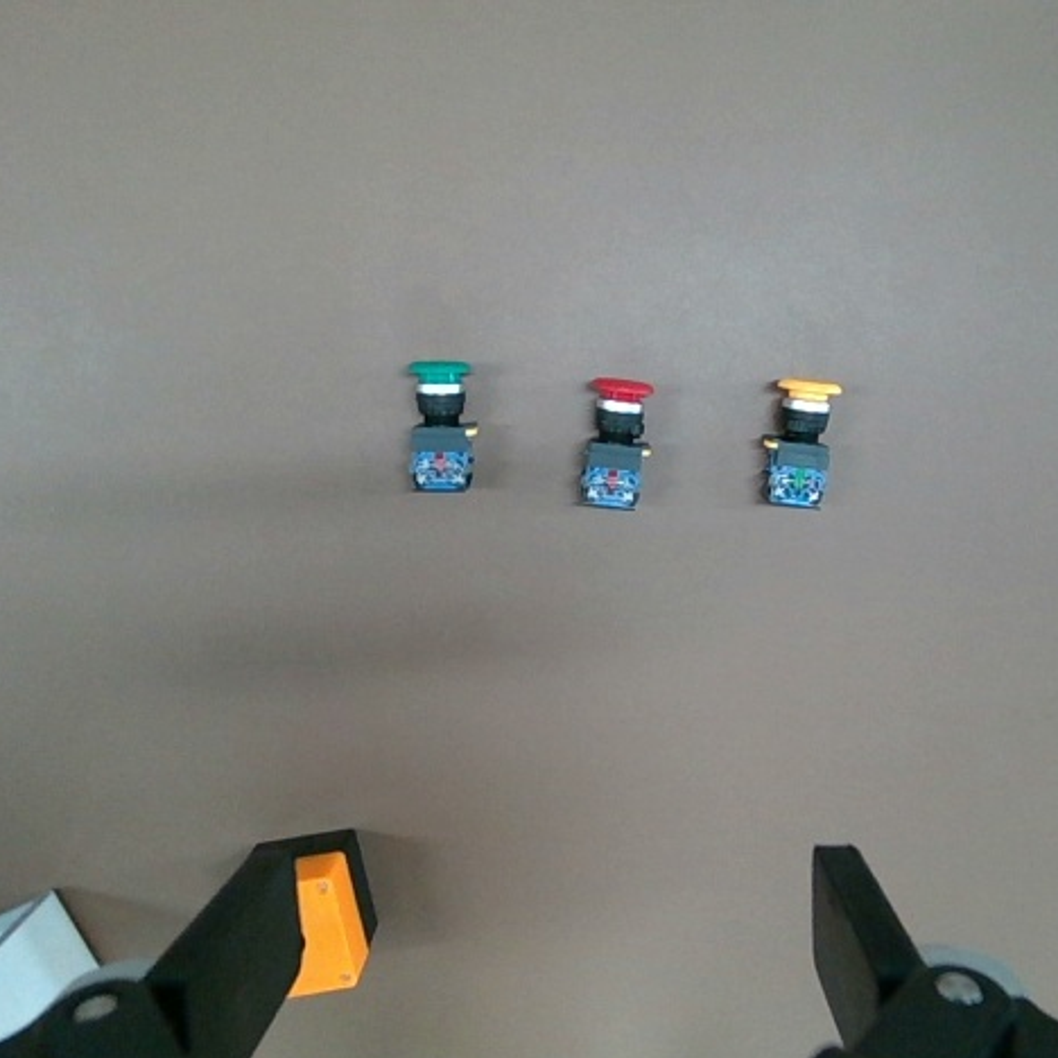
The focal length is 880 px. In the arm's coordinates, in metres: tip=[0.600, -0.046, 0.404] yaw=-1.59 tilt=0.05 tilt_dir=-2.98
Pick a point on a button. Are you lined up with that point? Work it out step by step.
Button: at (439, 426)
Spot straight below the gripper: (584, 535)
Error right in the picture ≈ -0.085 m
Error up in the picture ≈ 0.072 m
Picture right, in the arm's axes = (cos(yaw), sin(yaw)) = (cos(-1.59), sin(-1.59)) = (-0.019, -1.000)
Picture up, in the arm's axes = (-sin(yaw), cos(yaw)) = (1.000, -0.019)
Move = error right × picture right + error up × picture up = -0.085 × (-0.019, -1.000) + 0.072 × (1.000, -0.019) = (0.074, 0.084) m
Goal = tip + move = (0.600, -0.046) + (0.074, 0.084) = (0.674, 0.038) m
Distance to move = √(0.074² + 0.084²) = 0.112 m
Lined up (within 0.02 m)? 0.112 ≥ 0.02, so no
